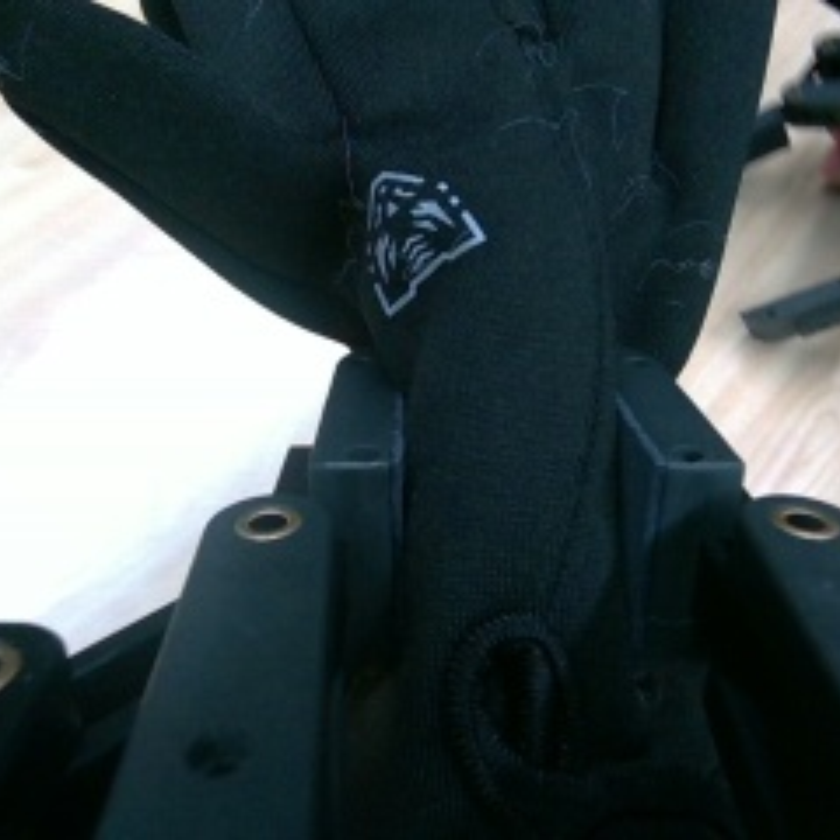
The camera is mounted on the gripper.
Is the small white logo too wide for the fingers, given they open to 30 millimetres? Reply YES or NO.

NO

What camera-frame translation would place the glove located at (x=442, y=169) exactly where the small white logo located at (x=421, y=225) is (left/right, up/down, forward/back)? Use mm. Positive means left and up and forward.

[3, -7, 0]

